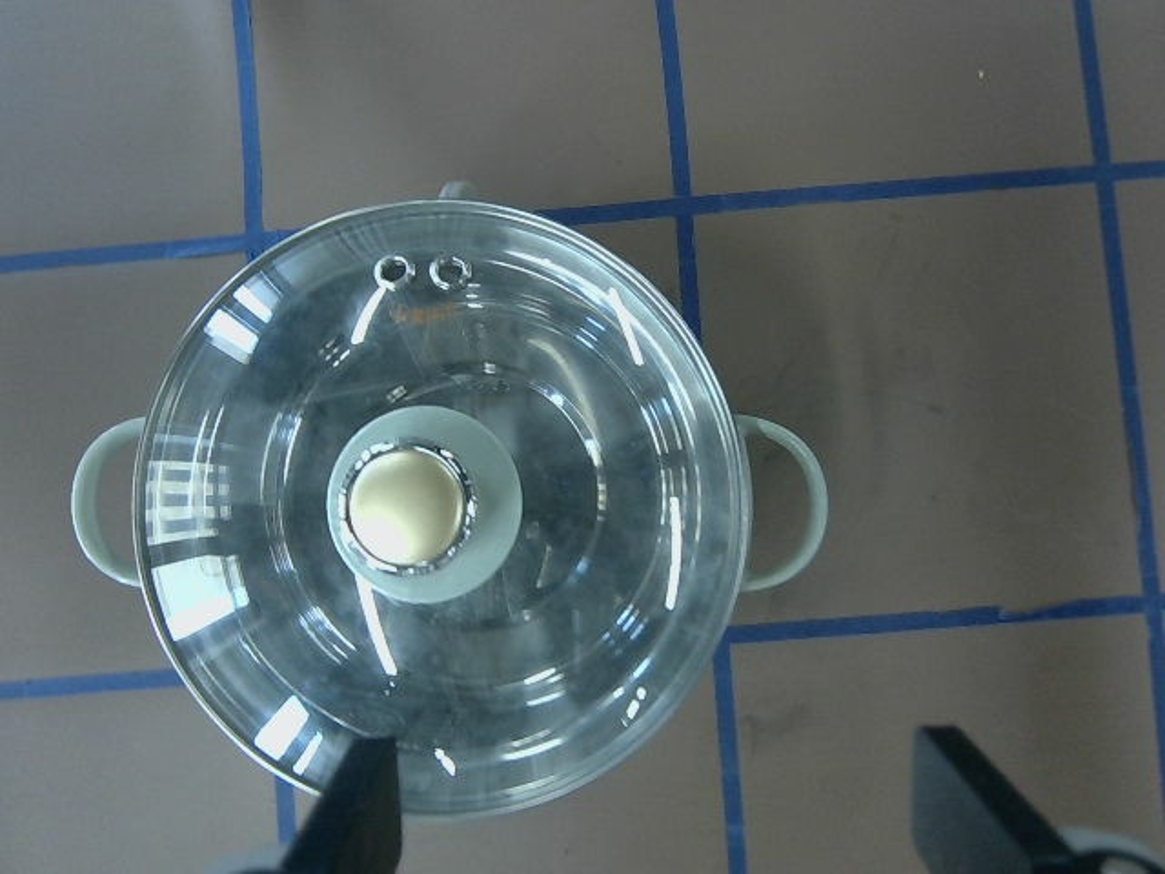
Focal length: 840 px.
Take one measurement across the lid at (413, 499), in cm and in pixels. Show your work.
Physical size: about 24.3 cm
Opposite edges: (145, 439), (740, 573)
Size in the image = sqrt((740 - 145)^2 + (573 - 439)^2) = 610 px
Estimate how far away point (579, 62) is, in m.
0.476
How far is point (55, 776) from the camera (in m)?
0.466
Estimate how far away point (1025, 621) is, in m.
0.460
